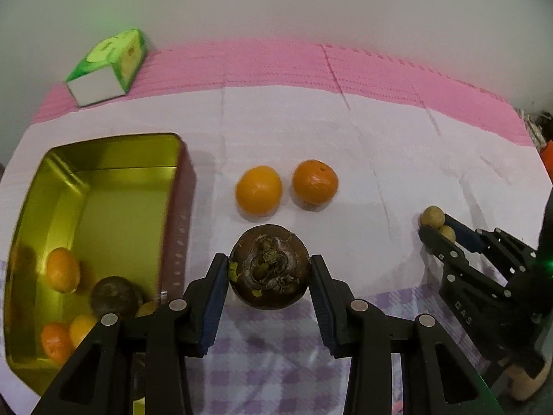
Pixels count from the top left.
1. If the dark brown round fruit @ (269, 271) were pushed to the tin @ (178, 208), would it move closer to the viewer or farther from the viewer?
Farther.
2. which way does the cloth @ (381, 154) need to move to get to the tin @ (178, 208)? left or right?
Left.
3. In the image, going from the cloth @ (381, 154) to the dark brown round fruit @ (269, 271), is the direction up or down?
Down.
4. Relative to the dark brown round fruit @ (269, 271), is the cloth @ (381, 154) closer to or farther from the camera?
Farther.
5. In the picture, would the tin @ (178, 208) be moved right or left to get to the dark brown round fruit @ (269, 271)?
Right.
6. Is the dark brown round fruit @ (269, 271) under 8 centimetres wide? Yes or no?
Yes.
